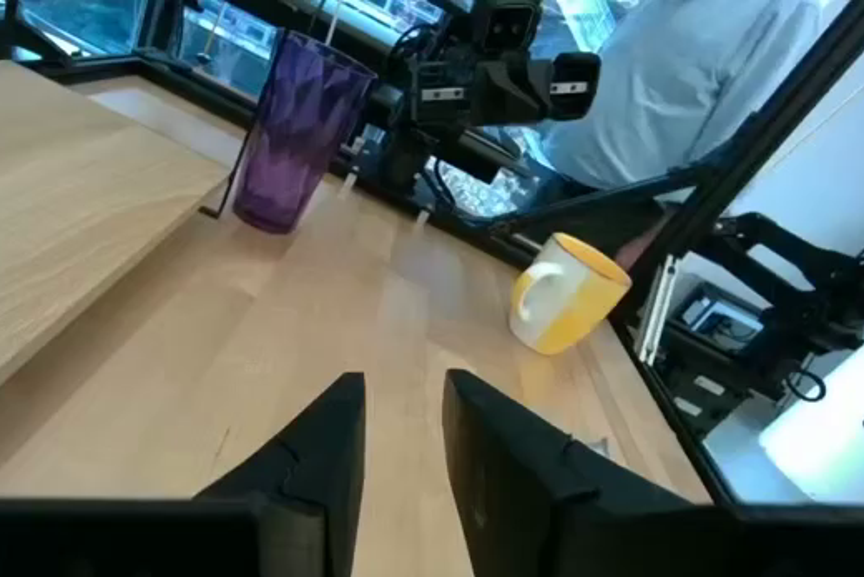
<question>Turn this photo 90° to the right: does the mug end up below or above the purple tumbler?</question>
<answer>below</answer>
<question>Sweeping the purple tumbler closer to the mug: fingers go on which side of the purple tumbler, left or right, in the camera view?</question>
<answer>left</answer>
